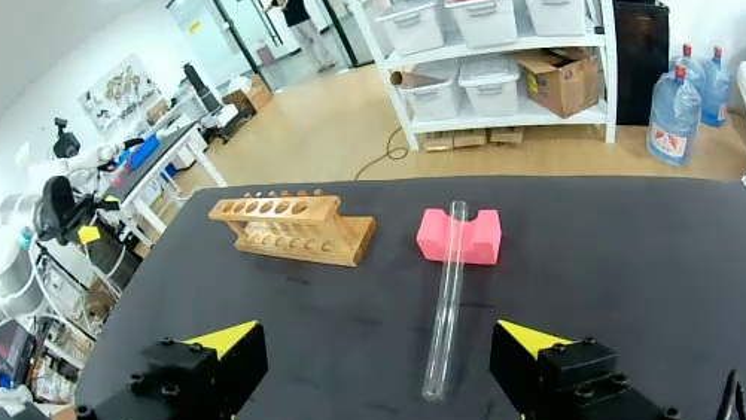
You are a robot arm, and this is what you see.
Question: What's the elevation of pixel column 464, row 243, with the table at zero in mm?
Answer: 24 mm.

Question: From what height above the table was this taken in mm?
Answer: 276 mm.

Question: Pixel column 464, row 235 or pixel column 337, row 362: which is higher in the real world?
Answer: Pixel column 464, row 235.

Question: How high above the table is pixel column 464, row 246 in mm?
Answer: 23 mm.

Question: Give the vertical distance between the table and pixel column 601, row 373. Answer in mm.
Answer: 190 mm.

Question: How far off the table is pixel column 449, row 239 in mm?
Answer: 29 mm.

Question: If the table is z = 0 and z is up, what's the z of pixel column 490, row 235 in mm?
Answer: 39 mm.

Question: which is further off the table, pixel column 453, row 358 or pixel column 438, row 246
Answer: Pixel column 438, row 246.

